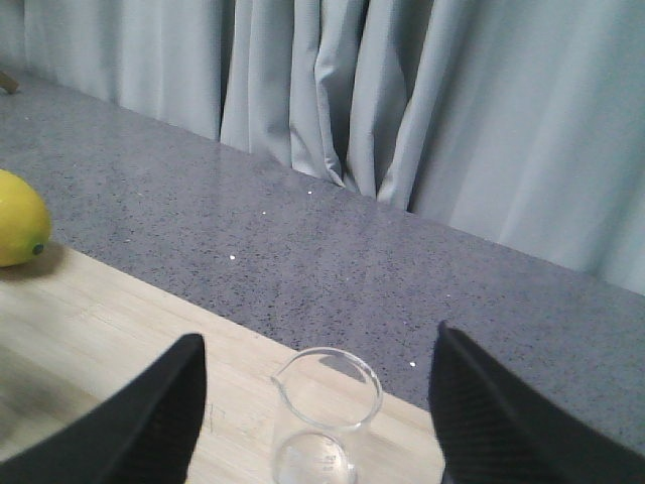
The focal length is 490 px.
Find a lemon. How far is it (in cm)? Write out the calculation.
Position in the image: (25, 224)
Endpoints: (25, 182), (25, 261)
Apparent span = 261 - 182 = 79 px
Physical span ≈ 5.6 cm
Depth = focal length × physical span / apparent span = 490 × 5.6 / 79 = 34.7 cm
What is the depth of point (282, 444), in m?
0.265
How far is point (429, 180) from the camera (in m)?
0.607
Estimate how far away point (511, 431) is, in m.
0.075
